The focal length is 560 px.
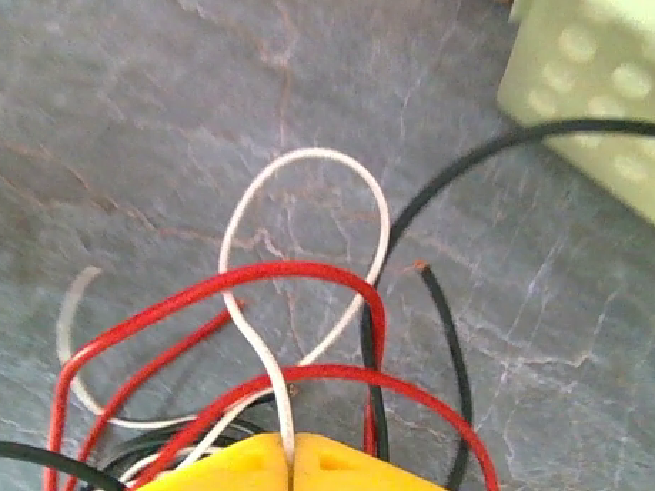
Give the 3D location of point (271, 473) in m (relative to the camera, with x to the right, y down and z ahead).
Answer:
(-0.008, 0.031, 0.075)

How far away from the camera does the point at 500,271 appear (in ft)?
0.577

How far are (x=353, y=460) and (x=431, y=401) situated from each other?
8.5 centimetres

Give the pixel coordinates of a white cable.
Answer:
[383,224]

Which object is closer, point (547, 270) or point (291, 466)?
point (291, 466)

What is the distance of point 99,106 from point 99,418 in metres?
0.112

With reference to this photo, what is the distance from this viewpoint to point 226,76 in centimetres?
20.2

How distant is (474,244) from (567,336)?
3.8 centimetres

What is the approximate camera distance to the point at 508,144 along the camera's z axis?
0.603 ft

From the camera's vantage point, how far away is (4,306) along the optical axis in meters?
0.188

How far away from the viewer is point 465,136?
187 millimetres

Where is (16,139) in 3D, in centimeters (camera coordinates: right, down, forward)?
(-11.8, -4.0, 20.4)

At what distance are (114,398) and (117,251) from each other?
50 mm

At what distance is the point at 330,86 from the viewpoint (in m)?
0.197

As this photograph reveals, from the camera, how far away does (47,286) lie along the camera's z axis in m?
0.188

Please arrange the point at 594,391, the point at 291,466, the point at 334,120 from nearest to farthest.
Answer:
the point at 291,466, the point at 594,391, the point at 334,120

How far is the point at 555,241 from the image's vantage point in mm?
177

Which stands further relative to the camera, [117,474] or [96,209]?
[96,209]
